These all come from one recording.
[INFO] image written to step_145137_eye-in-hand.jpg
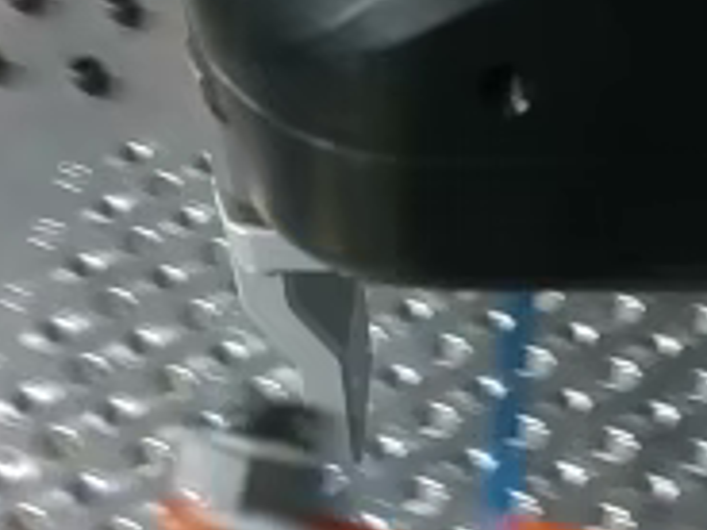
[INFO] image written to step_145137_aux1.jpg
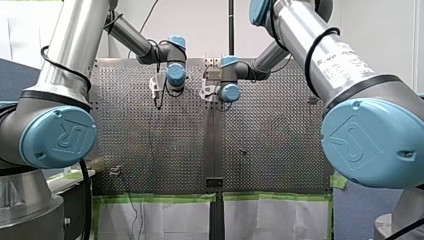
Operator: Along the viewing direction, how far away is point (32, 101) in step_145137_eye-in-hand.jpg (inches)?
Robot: 13.2 inches
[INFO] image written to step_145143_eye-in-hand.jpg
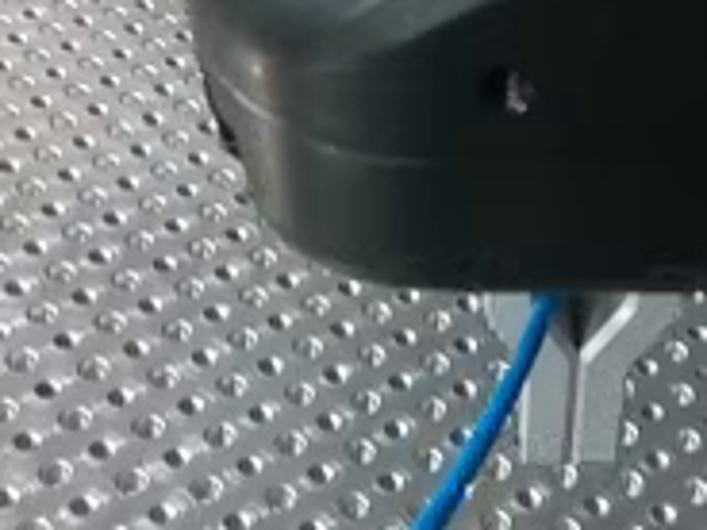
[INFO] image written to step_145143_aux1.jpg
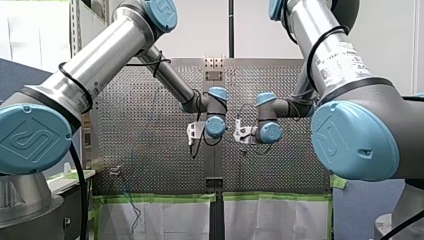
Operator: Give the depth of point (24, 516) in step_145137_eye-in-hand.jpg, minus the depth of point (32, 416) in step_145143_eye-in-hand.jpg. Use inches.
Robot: -3.5 inches
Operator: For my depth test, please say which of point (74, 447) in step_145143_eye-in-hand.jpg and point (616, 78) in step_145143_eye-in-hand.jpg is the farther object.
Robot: Point (74, 447) in step_145143_eye-in-hand.jpg
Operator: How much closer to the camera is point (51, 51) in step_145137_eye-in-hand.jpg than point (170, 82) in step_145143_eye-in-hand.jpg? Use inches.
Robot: 4.9 inches
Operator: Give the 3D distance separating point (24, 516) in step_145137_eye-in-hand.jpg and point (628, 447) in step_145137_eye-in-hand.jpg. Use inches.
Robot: 5.1 inches
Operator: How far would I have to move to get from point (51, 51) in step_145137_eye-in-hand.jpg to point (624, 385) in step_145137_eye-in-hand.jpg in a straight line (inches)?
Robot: 7.5 inches
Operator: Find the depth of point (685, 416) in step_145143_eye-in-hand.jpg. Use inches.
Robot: 14.0 inches
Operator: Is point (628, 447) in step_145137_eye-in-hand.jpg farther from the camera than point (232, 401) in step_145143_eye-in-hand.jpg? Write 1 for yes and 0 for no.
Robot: 0
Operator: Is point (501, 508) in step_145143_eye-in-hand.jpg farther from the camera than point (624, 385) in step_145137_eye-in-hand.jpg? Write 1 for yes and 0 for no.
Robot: 1
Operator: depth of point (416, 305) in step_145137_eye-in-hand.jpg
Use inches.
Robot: 11.1 inches
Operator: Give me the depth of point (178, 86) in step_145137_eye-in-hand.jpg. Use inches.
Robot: 13.3 inches
